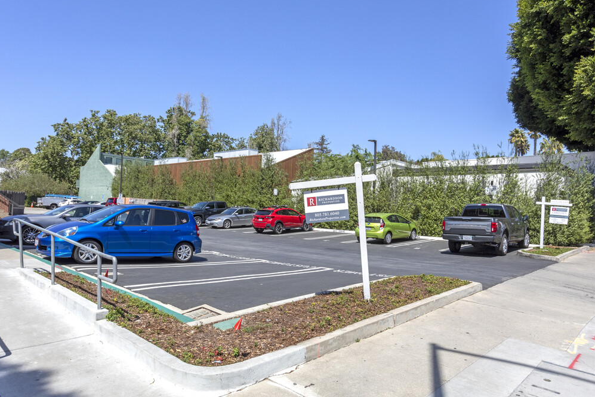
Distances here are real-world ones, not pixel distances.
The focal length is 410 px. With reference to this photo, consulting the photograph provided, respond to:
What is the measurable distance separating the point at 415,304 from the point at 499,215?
11.8 metres

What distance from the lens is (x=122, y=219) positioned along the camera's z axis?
35.7ft

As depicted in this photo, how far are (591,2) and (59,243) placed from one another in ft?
68.6

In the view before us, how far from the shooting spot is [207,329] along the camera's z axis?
5281 mm

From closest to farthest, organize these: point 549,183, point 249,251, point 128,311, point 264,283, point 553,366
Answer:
point 553,366 → point 128,311 → point 264,283 → point 249,251 → point 549,183

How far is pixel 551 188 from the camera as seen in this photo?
20.6 meters

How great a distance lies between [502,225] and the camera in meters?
16.0

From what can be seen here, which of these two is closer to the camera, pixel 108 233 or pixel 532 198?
pixel 108 233

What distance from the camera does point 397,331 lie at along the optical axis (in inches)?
238

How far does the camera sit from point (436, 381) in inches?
173

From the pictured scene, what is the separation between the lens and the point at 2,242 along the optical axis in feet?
49.6

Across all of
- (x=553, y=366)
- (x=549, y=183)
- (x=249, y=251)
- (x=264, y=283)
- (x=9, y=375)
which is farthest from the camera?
(x=549, y=183)

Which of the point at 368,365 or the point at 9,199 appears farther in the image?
the point at 9,199

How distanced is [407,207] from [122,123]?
203 feet

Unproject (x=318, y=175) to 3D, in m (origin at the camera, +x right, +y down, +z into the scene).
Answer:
(1.67, -1.81, 32.71)

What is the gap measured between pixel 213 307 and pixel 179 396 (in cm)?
301

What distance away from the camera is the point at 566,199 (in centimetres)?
2003

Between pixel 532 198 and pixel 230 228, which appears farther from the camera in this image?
pixel 230 228

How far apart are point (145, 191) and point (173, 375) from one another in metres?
48.8

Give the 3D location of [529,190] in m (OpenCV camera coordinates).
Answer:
(12.19, -0.41, 21.50)

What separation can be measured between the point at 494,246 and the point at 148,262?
1306 centimetres

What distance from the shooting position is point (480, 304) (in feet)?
26.0

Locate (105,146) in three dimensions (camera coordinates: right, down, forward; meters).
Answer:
(-33.27, -9.03, 71.28)
